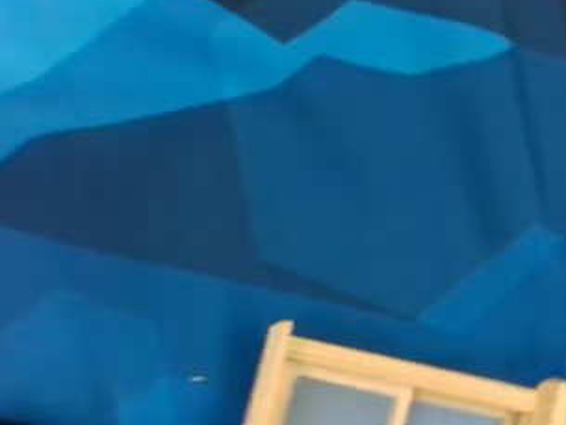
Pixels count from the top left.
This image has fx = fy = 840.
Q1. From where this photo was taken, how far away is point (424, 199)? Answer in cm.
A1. 38.3

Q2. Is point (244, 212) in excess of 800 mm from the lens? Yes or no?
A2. No

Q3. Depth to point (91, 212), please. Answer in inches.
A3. 14.8

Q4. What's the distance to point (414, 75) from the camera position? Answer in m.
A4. 0.385

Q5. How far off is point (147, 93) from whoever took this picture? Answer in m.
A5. 0.379

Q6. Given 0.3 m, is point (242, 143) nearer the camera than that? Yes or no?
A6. No

